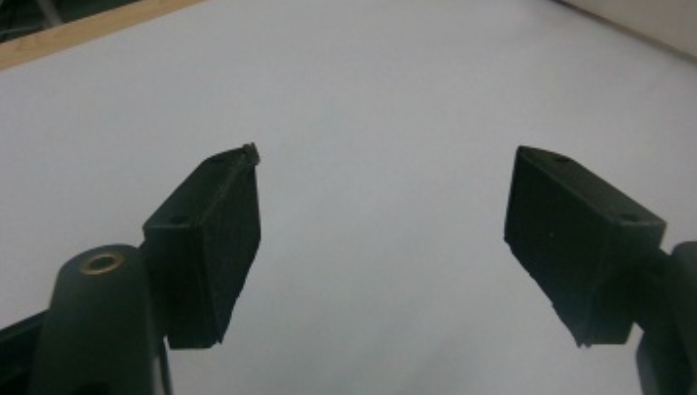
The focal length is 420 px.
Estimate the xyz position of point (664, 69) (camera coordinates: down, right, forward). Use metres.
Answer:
(-0.098, 0.241, 0.313)

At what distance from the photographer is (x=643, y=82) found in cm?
30.1

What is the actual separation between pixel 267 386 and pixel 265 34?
0.261 meters

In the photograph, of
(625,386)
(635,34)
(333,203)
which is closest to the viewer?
(625,386)

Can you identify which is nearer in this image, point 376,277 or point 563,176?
point 563,176

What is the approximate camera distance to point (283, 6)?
0.355 meters

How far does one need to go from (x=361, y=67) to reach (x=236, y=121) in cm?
10.0

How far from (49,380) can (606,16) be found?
428mm

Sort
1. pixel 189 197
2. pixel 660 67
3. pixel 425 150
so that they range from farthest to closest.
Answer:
pixel 660 67, pixel 425 150, pixel 189 197

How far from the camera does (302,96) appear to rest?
11.02 inches

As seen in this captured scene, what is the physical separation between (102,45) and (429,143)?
9.86 inches

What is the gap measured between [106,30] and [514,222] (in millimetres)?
354

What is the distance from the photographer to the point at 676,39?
31.8 cm

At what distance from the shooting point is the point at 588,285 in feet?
0.258

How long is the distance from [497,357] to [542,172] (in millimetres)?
110

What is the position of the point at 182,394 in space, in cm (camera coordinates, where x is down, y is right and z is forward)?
(7.5, -6.4, 16.2)

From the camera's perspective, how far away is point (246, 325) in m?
0.180

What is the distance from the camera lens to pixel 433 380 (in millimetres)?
167

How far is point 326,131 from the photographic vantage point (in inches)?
10.21

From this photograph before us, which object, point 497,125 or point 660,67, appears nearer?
point 497,125

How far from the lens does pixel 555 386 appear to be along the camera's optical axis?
0.545 ft

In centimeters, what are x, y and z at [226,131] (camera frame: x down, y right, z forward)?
(-4.0, -7.3, 25.7)
